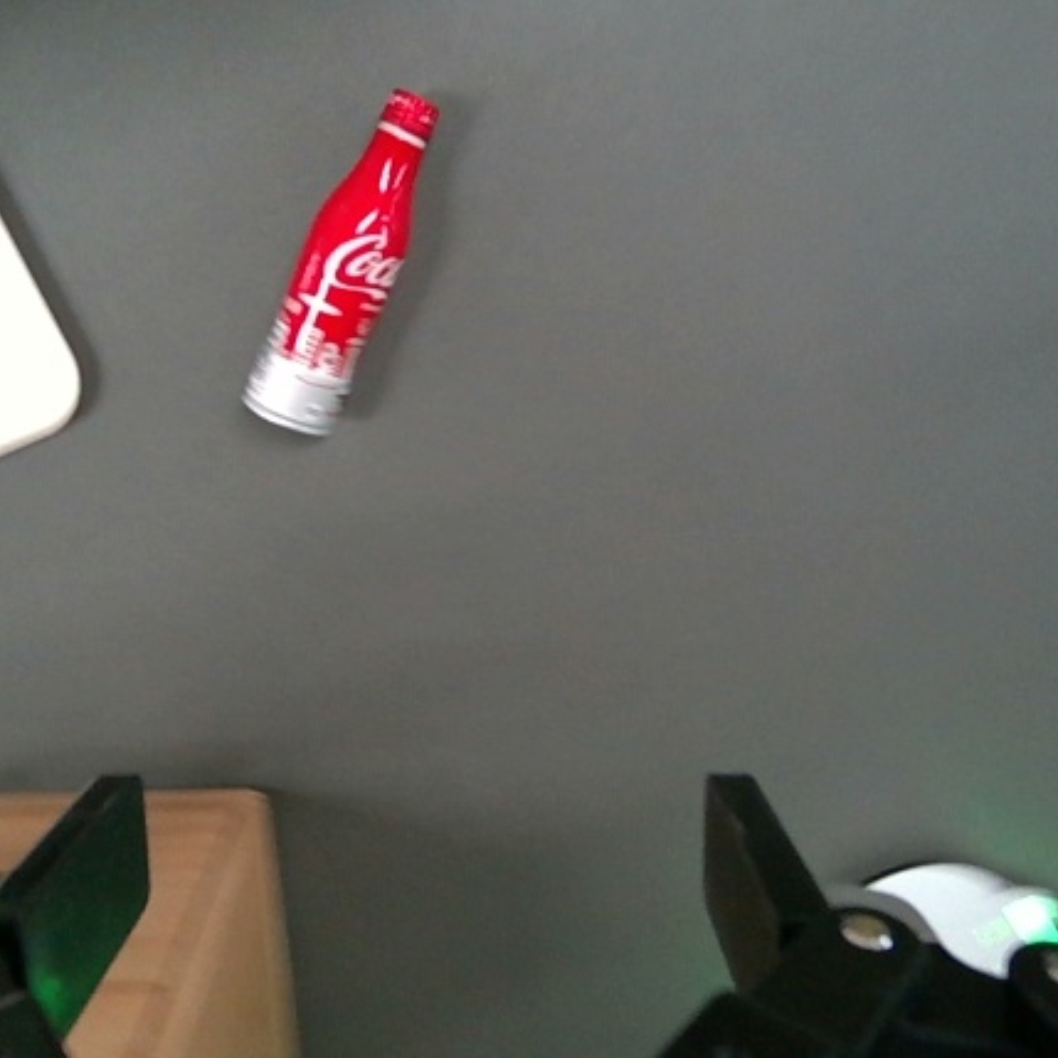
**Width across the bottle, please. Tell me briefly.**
The real width of the bottle is roughly 1.9 in.

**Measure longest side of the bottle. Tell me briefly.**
From one end to the other, the bottle is roughly 7.4 in.

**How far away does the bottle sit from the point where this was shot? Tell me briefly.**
The distance between the lens and the bottle is 19.4 in.

